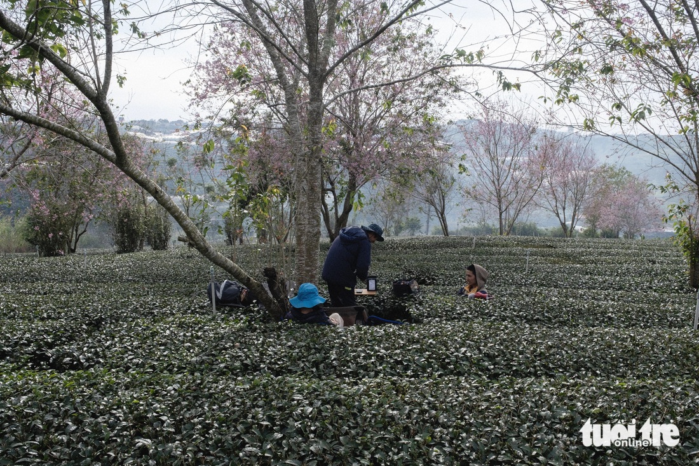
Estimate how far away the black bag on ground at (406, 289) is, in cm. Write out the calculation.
Edges: (392, 288), (418, 288)
Real size ≈ 36.5 cm
Size in the image = 418 - 392 = 26 px
Focal length ≈ 490 px
Distance = focal length * real size / size in the image = 490 * 36.5 / 26 = 687.9 cm
